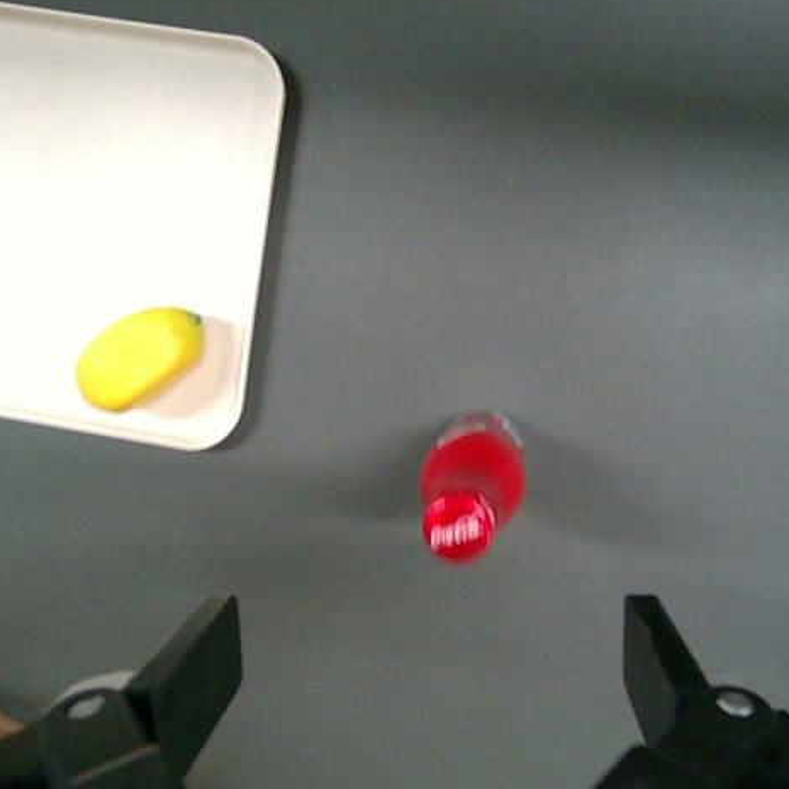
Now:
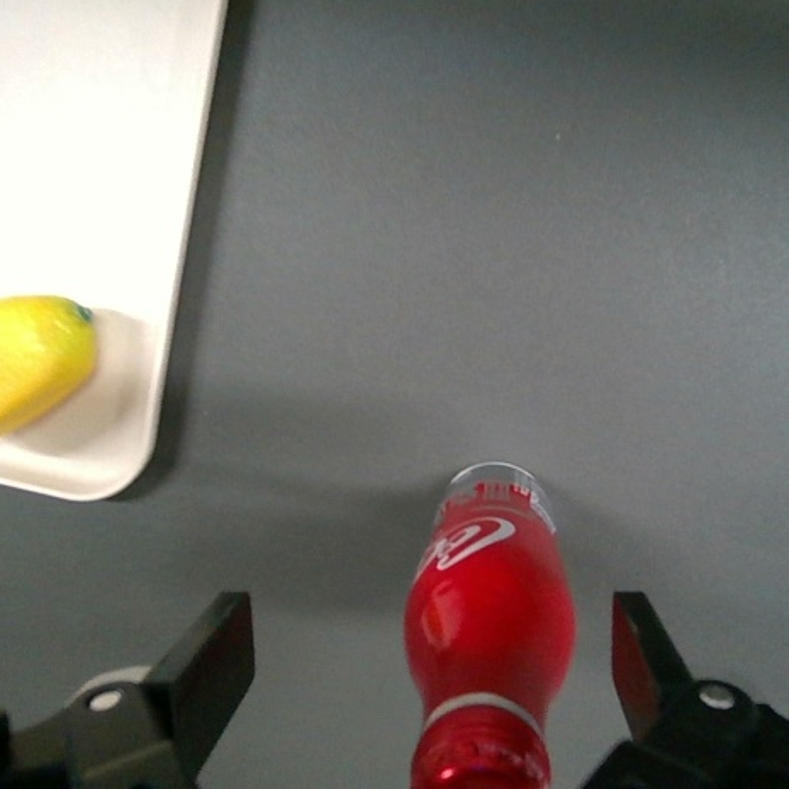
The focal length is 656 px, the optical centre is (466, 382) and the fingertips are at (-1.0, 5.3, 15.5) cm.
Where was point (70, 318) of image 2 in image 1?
[189, 320]
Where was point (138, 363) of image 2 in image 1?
[230, 353]
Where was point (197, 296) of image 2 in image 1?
[270, 303]
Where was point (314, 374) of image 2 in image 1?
[352, 353]
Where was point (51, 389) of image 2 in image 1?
[177, 369]
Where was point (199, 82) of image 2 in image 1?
[266, 158]
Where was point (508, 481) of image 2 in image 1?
[487, 413]
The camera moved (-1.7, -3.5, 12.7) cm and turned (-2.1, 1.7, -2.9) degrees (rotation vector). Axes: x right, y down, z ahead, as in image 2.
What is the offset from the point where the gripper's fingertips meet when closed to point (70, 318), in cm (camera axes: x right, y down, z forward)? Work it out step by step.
In image 1: (189, 320)
Lens distortion: small
With the camera's turn undone = (189, 320) rotated by (2.1, -1.7, 2.9) degrees = (169, 280)
Disparity in x = 169 - 70 = 99 px
Pixels from centre = 169 - 466 = -297 px
Depth = (focal length · move right - pixels from centre · move ahead) / disparity = (656 · (-1.7) - (-297) · 12.7) / 99 = (-1115.2 - (-3771.9)) / 99 = 2656.7 / 99 = 26.8 cm
Right of the camera ≈ -16.4 cm
Down from the camera ≈ -2.7 cm
Offset = (right, down, depth) - fingertips = (-16.4, -2.7, 26.8) - (-1.0, 5.3, 15.5) = (-15.4, -8.0, 11.3) cm
If I closed now, would that point be between the fingertips? no
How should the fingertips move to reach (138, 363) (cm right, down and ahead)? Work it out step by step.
In image 1: (230, 353)
Lens distortion: small
With the camera's turn undone = (230, 353) rotated by (2.1, -1.7, 2.9) degrees = (210, 316)
Disparity in x = 210 - 138 = 72 px
Pixels from centre = 210 - 466 = -256 px
Depth = (focal length · move right - pixels from centre · move ahead) / disparity = (656 · (-1.7) - (-256) · 12.7) / 72 = (-1115.2 - (-3251.2)) / 72 = 2136 / 72 = 29.7 cm
Right of the camera = (x - centre x) · depth / focal length = (138 - 466) · 29.7 / 656 = -14.9 cm
Down from the camera = (y - centre y) · depth / focal length = (363 - 382) · 29.7 / 656 = -0.9 cm
Offset = (right, down, depth) - fingertips = (-14.9, -0.9, 29.7) - (-1.0, 5.3, 15.5) = (-13.9, -6.2, 14.2) cm
If I closed now, would that point be between the fingertips? no
